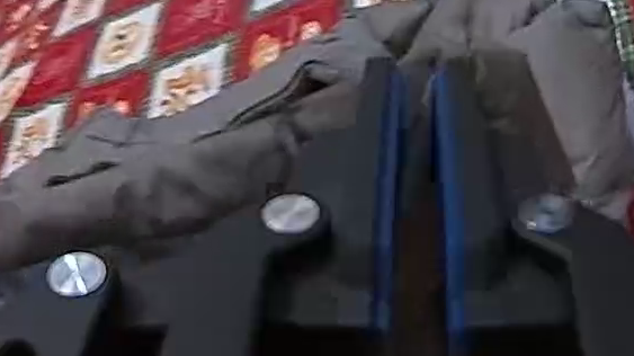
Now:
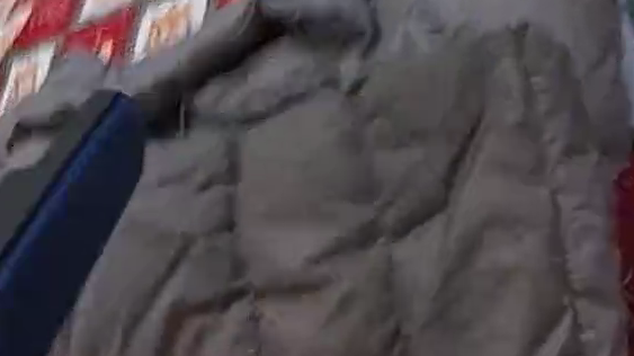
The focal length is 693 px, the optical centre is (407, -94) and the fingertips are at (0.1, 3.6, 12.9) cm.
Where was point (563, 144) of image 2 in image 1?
[584, 184]
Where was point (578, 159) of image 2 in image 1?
[595, 195]
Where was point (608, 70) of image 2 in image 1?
[616, 121]
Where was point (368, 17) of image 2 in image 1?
[399, 80]
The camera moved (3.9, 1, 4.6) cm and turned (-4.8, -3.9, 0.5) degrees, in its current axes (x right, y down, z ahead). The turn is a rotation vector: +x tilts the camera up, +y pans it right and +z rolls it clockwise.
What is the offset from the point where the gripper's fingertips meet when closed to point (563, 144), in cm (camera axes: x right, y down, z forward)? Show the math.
Same point in image 1: (584, 184)
Lens distortion: too large to triangulate
Depth ~ 19.3 cm
Right of the camera ~ 4.6 cm
Down from the camera ~ 7.1 cm
From the fingertips = (right, down, depth) - fingertips = (4.6, 7.1, 19.3) - (0.1, 3.6, 12.9) = (4.5, 3.5, 6.4) cm
Between the fingers? no
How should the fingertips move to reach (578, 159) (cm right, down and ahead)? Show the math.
Same point in image 1: (595, 195)
Lens distortion: too large to triangulate
Depth ~ 18.9 cm
Right of the camera ~ 5.0 cm
Down from the camera ~ 7.4 cm
From the fingertips = (right, down, depth) - fingertips = (5.0, 7.4, 18.9) - (0.1, 3.6, 12.9) = (4.9, 3.8, 6.0) cm
Between the fingers? no
